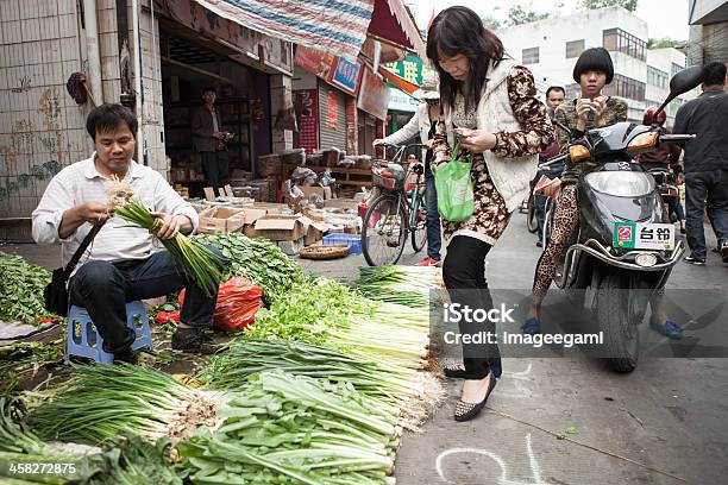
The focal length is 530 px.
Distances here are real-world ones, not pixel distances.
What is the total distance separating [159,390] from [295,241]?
4.55 meters

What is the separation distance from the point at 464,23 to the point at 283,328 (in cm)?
185

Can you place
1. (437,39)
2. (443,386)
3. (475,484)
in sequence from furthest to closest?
(443,386) > (437,39) > (475,484)

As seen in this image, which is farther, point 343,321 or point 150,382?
point 343,321

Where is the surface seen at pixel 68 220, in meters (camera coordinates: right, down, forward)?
(-1.54, -0.11, 2.76)

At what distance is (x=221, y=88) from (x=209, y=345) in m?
9.93

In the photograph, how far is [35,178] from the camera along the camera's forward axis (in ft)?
22.9

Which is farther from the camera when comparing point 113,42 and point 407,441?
point 113,42

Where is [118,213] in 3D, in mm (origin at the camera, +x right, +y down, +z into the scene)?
(-1265, -150, 2721)

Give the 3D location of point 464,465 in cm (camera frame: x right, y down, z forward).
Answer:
(42, 94, 222)

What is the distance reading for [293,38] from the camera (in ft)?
21.3

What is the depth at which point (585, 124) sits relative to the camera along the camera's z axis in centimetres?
386

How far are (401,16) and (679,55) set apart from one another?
148ft

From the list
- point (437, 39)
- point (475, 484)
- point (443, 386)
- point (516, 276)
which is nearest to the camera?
point (475, 484)

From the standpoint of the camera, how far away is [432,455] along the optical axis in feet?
7.49

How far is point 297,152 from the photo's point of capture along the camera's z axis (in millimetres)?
11703

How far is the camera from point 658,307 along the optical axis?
12.5 feet

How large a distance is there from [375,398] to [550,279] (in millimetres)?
1923

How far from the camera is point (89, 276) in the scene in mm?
2801

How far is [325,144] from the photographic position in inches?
629

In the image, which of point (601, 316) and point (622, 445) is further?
point (601, 316)

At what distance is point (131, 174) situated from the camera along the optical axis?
320cm

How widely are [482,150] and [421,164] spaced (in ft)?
12.8
